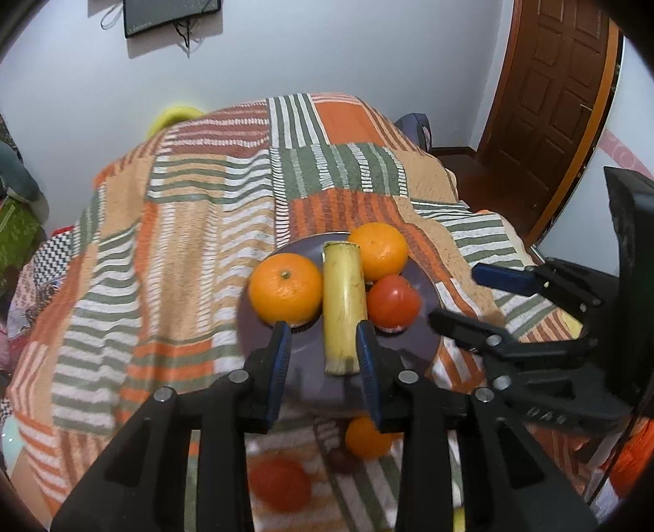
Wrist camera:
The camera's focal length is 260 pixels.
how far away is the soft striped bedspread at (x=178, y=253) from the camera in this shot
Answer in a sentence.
It's roughly 9.9 inches from the lens.
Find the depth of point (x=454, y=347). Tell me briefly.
8.2 inches, roughly.
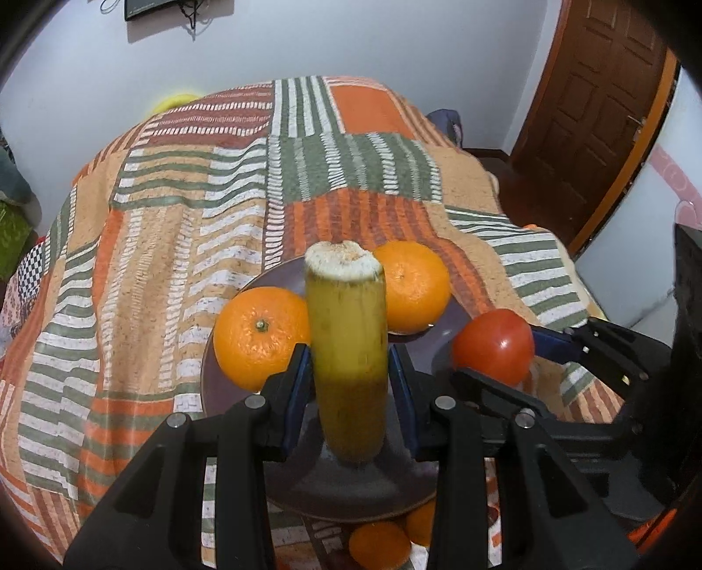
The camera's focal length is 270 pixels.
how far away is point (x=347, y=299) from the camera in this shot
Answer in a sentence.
It's roughly 3.7 inches from the lens.
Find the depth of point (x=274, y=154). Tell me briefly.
11.3 inches, roughly.
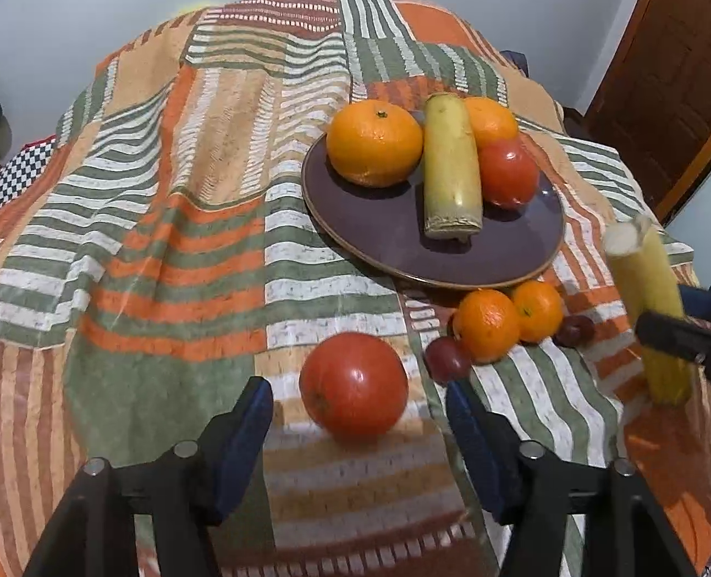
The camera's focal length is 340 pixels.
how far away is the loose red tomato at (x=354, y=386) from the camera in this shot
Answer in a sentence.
It's roughly 4.8 inches from the lens.
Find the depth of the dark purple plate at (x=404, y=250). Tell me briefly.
7.8 inches, roughly.
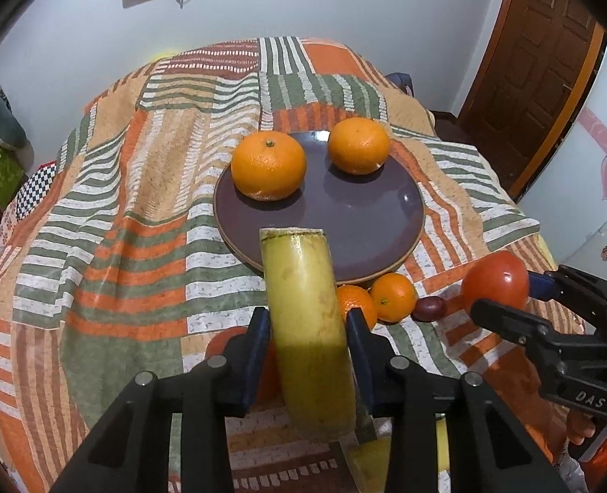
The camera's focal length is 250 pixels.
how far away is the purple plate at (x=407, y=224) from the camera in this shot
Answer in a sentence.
It's roughly 8.0 inches from the lens.
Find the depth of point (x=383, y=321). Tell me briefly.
6.5 inches, roughly.
